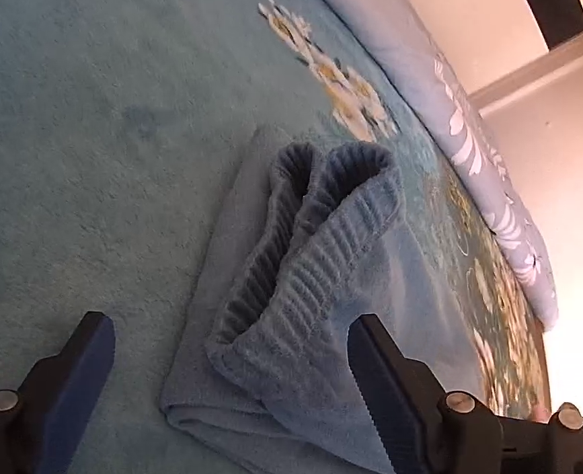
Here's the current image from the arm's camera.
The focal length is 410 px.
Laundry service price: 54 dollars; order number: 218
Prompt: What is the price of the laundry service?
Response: The laundry service costs 54 dollars.

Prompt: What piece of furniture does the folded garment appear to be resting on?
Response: Bed

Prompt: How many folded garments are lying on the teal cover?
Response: There is one folded garment.

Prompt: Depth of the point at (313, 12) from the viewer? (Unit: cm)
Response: 42.9 centimeters.

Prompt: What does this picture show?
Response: A folded grey-blue garment with ribbed edges lies on a teal, flower-patterned bed cover, with dark gripper fingers at the bottom of the view.

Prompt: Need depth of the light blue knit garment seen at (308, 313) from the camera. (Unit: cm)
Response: 12.6 centimeters.

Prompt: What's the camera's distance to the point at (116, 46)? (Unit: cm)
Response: 16.4 centimeters.

